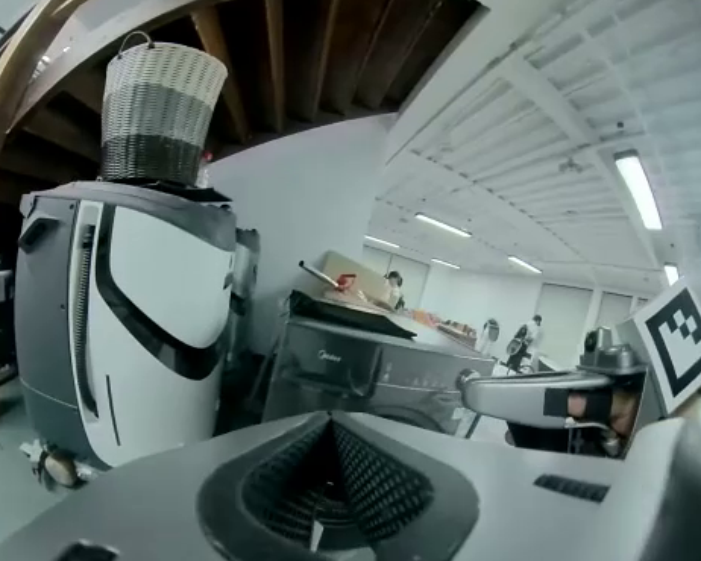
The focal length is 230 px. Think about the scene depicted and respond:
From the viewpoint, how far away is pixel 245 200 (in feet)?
5.428

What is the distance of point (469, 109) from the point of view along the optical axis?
168.2 cm

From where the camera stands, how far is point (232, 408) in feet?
3.821

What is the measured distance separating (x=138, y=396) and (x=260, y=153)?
1815mm

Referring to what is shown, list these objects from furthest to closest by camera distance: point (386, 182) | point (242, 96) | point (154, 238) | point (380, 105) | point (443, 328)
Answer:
point (443, 328) > point (386, 182) > point (380, 105) > point (242, 96) > point (154, 238)

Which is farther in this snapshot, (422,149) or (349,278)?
(422,149)

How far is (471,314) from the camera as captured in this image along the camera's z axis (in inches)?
243.98

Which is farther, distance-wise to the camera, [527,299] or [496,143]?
[527,299]

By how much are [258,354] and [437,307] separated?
5638 mm

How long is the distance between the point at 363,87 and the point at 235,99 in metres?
0.970

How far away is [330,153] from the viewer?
1.821m

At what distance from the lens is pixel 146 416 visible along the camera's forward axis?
0.412 meters

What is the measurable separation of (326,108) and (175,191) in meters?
1.619

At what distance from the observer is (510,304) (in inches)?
212.81

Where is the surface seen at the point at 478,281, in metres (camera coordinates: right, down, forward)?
(3.754, -0.018, 6.342)

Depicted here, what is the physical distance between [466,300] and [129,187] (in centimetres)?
718.7

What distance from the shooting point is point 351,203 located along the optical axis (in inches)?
77.70

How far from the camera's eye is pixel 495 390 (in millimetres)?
131

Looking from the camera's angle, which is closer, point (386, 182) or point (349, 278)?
point (349, 278)

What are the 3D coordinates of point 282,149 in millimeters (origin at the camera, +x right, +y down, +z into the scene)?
(-524, -1075, 1681)

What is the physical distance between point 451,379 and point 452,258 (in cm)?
611.8

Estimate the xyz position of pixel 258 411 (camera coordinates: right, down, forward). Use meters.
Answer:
(-0.552, 0.804, 1.196)

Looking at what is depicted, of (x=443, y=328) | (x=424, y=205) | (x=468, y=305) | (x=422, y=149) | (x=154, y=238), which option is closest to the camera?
(x=154, y=238)
